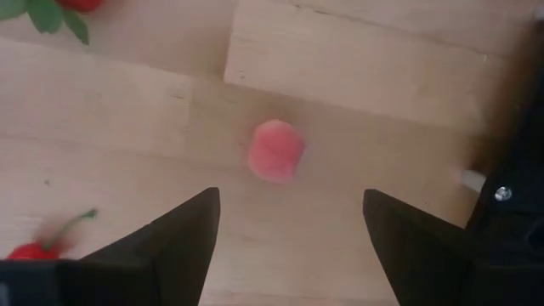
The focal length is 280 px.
the pale pink berry at column 276, row 152 distance from lens	15.6 cm
distance camera to the red strawberry at column 35, row 249	16.1 cm
range to the spot at column 54, row 293	3.6 cm
camera-to-spot at column 483, row 99 distance	17.6 cm
the spot at column 297, row 161 range from camera	16.0 cm
real distance the spot at column 263, row 220 to the pale pink berry at column 276, row 152	5.2 cm
